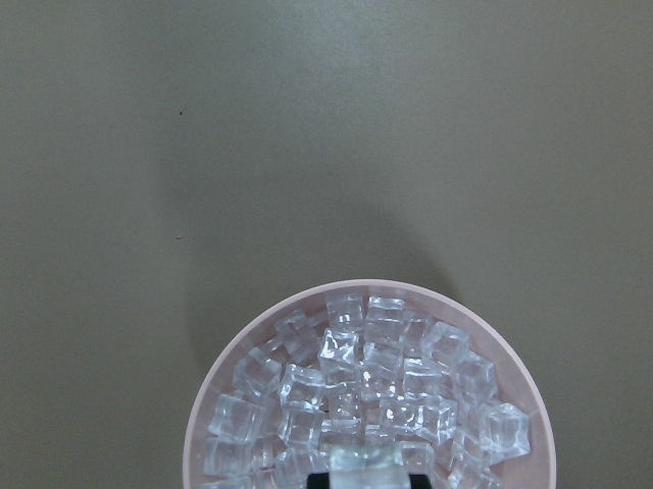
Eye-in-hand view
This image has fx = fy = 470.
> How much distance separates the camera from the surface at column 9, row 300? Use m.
roughly 0.355m
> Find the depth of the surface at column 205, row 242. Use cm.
roughly 35.7cm
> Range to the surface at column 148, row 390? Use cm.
roughly 35.1cm
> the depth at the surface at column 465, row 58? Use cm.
roughly 36.3cm
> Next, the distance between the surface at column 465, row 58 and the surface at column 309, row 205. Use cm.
roughly 16.5cm
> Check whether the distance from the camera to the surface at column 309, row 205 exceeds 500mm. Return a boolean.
false
